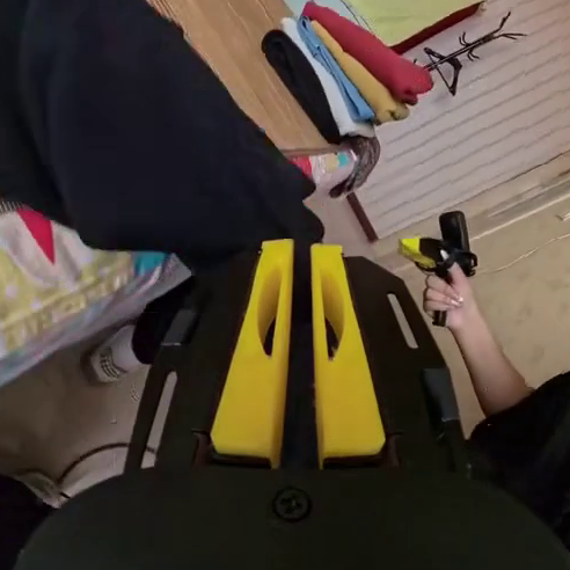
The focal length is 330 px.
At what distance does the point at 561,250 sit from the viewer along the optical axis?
123.0 centimetres

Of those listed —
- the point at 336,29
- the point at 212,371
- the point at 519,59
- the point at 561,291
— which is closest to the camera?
the point at 212,371

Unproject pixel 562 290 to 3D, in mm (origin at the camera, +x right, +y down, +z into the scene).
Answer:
(1112, 52, 1025)

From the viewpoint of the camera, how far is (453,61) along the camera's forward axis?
2.04 meters

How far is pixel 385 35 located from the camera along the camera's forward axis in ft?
6.53

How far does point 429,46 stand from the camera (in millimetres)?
2098

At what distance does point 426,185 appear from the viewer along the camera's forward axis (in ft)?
9.02

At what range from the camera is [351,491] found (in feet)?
0.17

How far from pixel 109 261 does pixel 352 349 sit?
264mm

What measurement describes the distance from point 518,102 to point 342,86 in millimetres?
2511

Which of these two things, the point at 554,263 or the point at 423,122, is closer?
the point at 554,263

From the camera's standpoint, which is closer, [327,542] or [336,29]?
[327,542]

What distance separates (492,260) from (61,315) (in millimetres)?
1930

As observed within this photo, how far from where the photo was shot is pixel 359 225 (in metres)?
3.21

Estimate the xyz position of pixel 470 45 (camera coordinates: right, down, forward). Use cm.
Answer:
(150.8, -192.5, 192.0)

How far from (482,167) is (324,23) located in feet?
8.04

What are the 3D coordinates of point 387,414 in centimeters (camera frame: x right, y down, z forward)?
(2.2, 2.9, 6.9)

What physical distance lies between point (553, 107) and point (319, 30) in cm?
276.1

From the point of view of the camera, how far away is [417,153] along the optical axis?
8.612 ft

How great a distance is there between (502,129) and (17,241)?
3.24m

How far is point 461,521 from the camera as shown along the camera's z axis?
1.73 inches

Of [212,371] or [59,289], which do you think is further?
[59,289]

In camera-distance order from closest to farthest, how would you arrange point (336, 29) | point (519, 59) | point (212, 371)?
point (212, 371), point (336, 29), point (519, 59)
